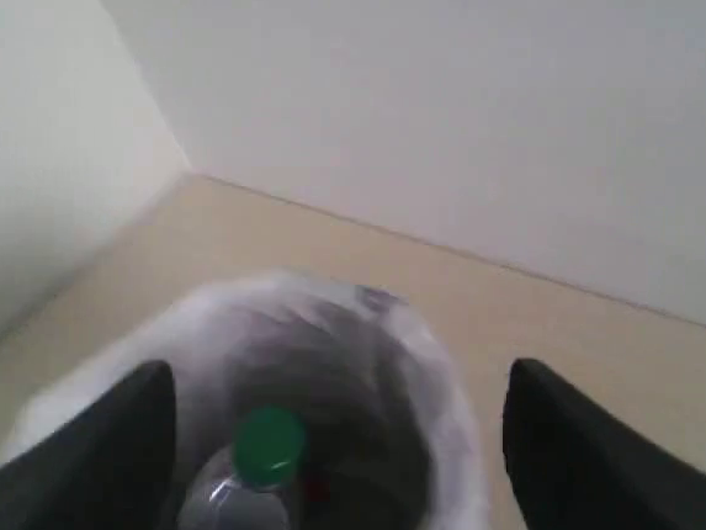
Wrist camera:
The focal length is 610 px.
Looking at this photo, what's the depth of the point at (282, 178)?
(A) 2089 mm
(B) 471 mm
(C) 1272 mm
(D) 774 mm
D

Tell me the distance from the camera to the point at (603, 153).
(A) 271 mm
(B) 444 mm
B

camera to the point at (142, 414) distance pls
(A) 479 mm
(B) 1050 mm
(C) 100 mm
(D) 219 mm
C

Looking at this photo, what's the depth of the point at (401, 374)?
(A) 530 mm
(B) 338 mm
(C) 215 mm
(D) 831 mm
B

